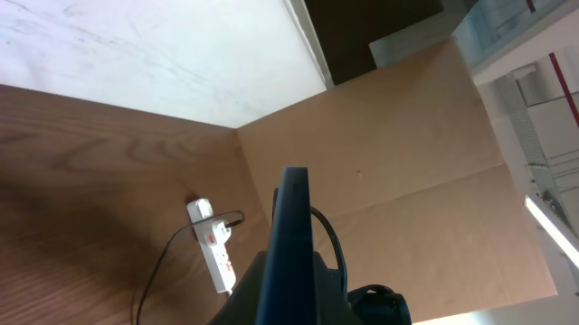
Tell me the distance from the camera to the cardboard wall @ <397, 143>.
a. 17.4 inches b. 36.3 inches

b.

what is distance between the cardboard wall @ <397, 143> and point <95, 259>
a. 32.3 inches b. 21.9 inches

a.

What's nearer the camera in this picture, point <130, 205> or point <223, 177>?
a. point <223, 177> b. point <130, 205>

b.

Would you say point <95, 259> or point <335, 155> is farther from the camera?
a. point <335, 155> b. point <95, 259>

a.

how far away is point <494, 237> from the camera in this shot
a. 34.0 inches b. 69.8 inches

a.

